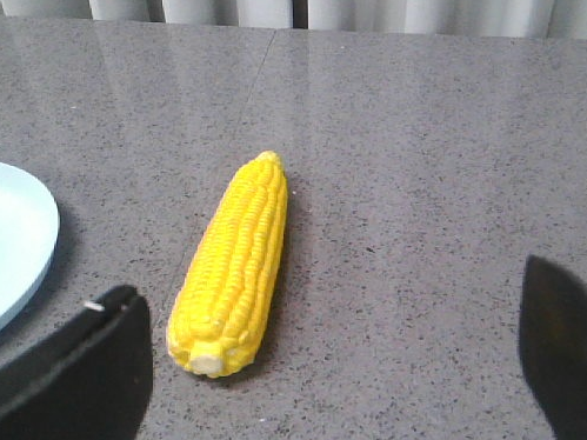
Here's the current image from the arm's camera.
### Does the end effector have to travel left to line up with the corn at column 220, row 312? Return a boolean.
True

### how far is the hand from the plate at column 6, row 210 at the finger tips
37.1 cm.

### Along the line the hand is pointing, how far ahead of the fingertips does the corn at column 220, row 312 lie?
14.6 cm.

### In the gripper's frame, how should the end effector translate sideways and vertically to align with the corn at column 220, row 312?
5.7 cm left and 9.9 cm down.

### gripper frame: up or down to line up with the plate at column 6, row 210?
Down.

